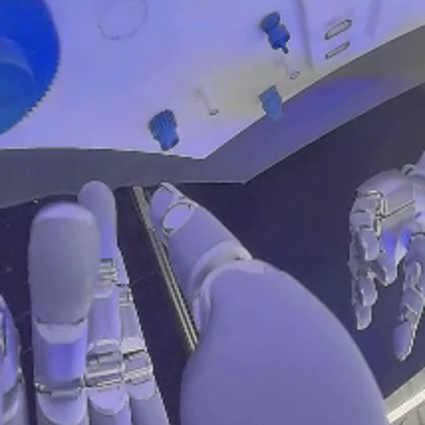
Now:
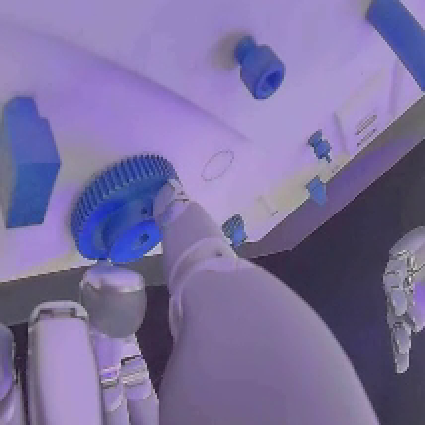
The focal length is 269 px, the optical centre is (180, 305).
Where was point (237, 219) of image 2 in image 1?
[167, 115]
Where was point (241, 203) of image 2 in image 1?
[172, 94]
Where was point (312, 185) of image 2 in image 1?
[267, 97]
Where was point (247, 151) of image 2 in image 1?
[172, 7]
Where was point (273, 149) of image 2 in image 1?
[212, 18]
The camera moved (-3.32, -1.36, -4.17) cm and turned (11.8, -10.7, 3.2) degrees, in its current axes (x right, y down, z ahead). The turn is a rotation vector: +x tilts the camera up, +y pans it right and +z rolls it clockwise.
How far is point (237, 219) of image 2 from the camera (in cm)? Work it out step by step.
In image 1: (167, 115)
Lens distortion: too large to triangulate
Estimated depth: about 25.6 cm
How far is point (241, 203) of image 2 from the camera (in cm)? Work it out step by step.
In image 1: (172, 94)
Lens distortion: too large to triangulate
Estimated depth: about 24.2 cm
